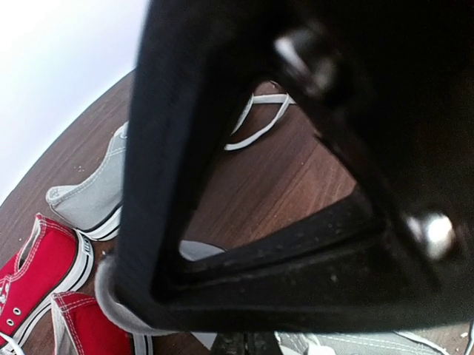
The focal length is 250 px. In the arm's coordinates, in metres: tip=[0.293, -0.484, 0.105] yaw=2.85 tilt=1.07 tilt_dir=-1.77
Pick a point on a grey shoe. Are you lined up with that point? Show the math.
Grey shoe: pixel (89, 206)
Going straight down, the gripper lands at: (266, 327)
Gap right in the picture ~ -0.148 m
Gap up in the picture ~ 0.086 m
Picture right, in the arm's axes = (cos(yaw), sin(yaw)) = (cos(2.85), sin(2.85)) = (-0.958, 0.287)
Picture up, in the arm's axes = (-sin(yaw), cos(yaw)) = (-0.287, -0.958)
Move = gap right * picture right + gap up * picture up = -0.148 * (-0.958, 0.287) + 0.086 * (-0.287, -0.958) = (0.117, -0.125) m
New position = tip + move = (0.293, -0.484) + (0.117, -0.125) = (0.410, -0.609) m
Distance to move = sqrt(0.117**2 + (-0.125)**2) = 0.171 m
Lined up (within 0.02 m)? 0.171 >= 0.02, so no
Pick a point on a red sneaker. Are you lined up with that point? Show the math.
Red sneaker: pixel (53, 262)
Going straight down, the gripper lands at: (266, 327)
Gap right in the picture ~ -0.182 m
Gap up in the picture ~ 0.032 m
Picture right, in the arm's axes = (cos(yaw), sin(yaw)) = (cos(2.85), sin(2.85)) = (-0.958, 0.287)
Picture up, in the arm's axes = (-sin(yaw), cos(yaw)) = (-0.287, -0.958)
Move = gap right * picture right + gap up * picture up = -0.182 * (-0.958, 0.287) + 0.032 * (-0.287, -0.958) = (0.165, -0.083) m
New position = tip + move = (0.293, -0.484) + (0.165, -0.083) = (0.458, -0.567) m
Distance to move = sqrt(0.165**2 + (-0.083)**2) = 0.185 m
Lined up (within 0.02 m)? 0.185 >= 0.02, so no
